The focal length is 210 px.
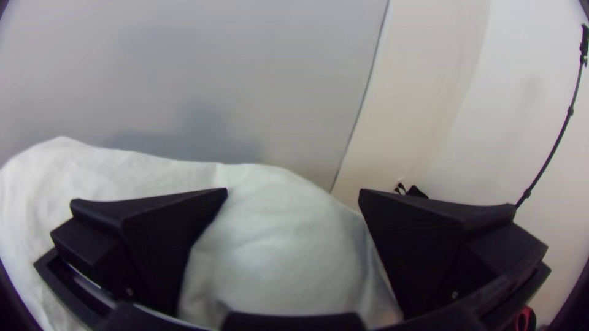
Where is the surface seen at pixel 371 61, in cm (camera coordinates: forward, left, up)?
(46.3, -18.5, 19.2)

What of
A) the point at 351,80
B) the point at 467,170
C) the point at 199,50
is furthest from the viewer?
the point at 467,170

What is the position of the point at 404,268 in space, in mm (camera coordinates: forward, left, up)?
(61, -41, -48)

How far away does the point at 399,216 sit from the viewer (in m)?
0.068

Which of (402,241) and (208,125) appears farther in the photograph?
(208,125)

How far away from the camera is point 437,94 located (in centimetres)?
70.9

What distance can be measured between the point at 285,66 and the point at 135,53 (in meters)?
0.266

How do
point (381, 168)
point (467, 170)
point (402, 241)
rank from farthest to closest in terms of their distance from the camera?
1. point (467, 170)
2. point (381, 168)
3. point (402, 241)

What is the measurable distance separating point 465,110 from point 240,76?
1.197m

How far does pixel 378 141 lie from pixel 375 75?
0.829 ft

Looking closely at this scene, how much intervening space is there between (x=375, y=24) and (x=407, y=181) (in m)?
0.935

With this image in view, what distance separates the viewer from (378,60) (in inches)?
18.43

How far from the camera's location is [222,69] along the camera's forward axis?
12.66 inches

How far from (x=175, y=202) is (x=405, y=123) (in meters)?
0.774

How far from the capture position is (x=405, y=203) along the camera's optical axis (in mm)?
65

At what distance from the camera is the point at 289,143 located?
48.8 cm

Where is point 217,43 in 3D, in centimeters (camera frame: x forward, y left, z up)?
(29.2, 12.2, 15.4)

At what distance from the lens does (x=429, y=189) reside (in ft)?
3.708

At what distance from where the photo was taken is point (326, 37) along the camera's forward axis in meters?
0.374

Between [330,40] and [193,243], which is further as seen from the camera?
[330,40]

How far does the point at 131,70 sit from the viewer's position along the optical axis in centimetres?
24.1

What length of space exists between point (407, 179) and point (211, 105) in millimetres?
1063
